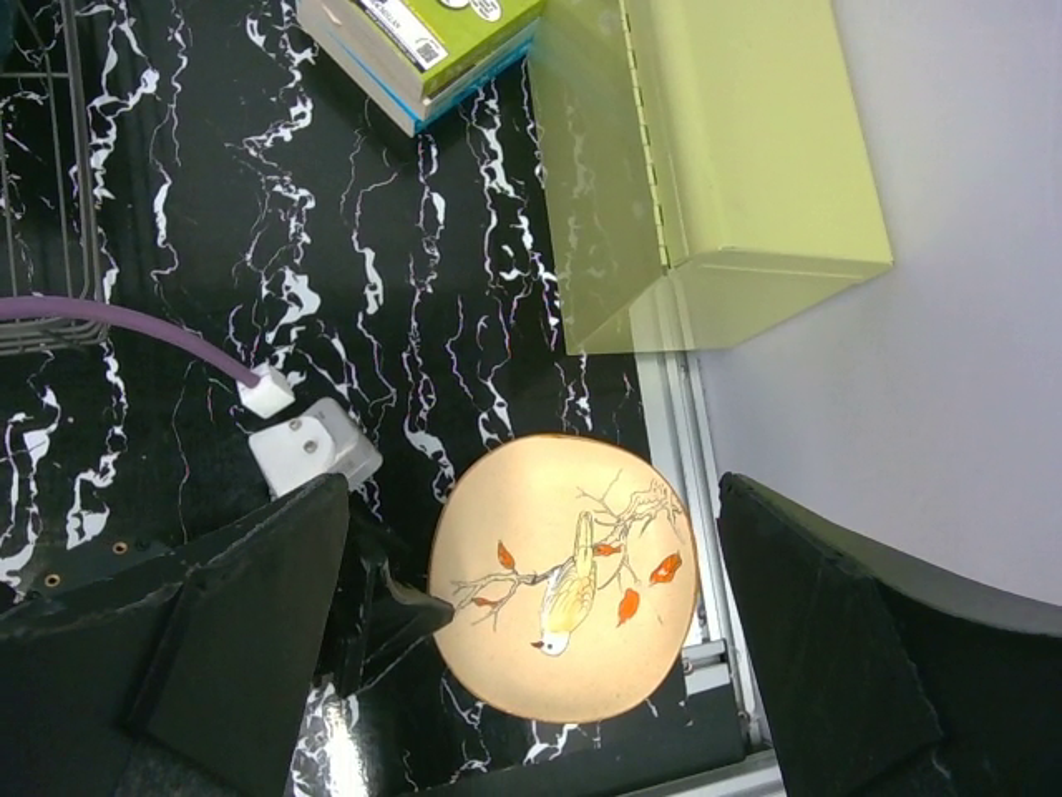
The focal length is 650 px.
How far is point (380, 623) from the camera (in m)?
0.358
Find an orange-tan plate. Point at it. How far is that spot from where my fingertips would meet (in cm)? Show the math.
Where the fingertips would meet: at (529, 490), depth ≈ 14.9 cm
Orange-tan plate: at (566, 557), depth ≈ 47.8 cm
Forward = object depth − fingertip depth = 47.8 − 14.9 = 32.9 cm
Right of the fingertips ≈ 2.3 cm
Down from the fingertips ≈ 9.2 cm
Total distance = √(forward² + right² + down²) = √(32.9² + 2.3² + 9.2²) = 34.2 cm
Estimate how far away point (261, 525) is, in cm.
10.9
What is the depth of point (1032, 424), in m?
0.329
